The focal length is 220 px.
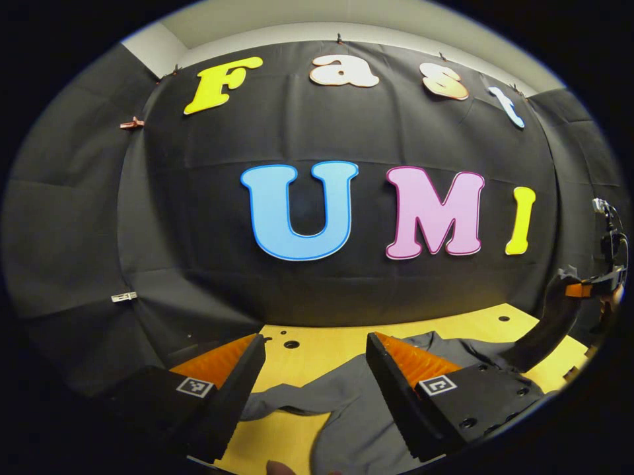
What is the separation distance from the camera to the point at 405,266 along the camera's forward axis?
628 mm

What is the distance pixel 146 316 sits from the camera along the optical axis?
1.599 ft

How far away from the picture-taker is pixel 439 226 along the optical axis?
581 millimetres

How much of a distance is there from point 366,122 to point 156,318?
100.0 cm

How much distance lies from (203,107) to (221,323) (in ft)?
2.931

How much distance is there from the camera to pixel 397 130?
0.546 m

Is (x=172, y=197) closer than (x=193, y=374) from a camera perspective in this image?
No

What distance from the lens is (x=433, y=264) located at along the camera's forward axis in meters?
0.625

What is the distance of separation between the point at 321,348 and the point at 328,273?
0.912ft

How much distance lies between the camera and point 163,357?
0.480 metres

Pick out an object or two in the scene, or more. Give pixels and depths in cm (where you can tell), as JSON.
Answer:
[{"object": "raised sleeve", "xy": [542, 330]}, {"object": "shirt", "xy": [354, 409]}, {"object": "flat sleeve", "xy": [288, 399], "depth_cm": 34.0}]

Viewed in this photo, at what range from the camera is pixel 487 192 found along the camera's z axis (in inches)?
21.50

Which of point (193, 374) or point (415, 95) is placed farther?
point (415, 95)

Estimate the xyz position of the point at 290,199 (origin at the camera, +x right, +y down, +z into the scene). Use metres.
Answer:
(-0.073, -0.121, 0.581)

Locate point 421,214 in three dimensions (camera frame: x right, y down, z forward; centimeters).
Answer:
(31.3, -7.9, 57.9)

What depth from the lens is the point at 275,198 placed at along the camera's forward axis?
57.9 cm

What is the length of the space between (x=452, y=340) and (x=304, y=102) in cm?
98.0
